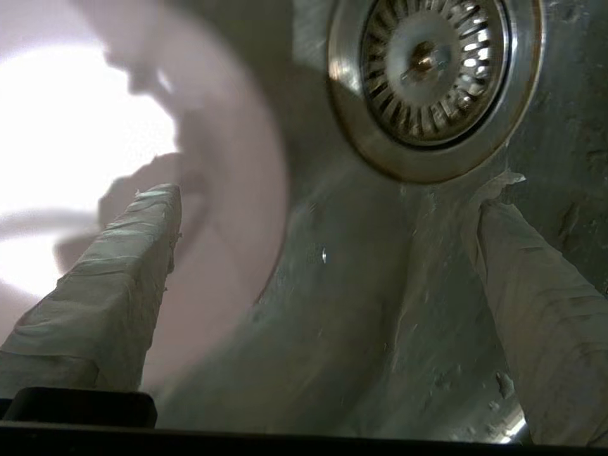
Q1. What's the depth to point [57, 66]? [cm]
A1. 15.0 cm or so.

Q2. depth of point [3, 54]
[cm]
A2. Maybe 14.2 cm.

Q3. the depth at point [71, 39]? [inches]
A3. It's roughly 5.8 in from the lens.

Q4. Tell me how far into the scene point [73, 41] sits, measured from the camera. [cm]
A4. Depth: 14.9 cm.

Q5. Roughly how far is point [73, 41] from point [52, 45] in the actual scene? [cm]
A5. approx 0.7 cm

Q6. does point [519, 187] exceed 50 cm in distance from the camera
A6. no

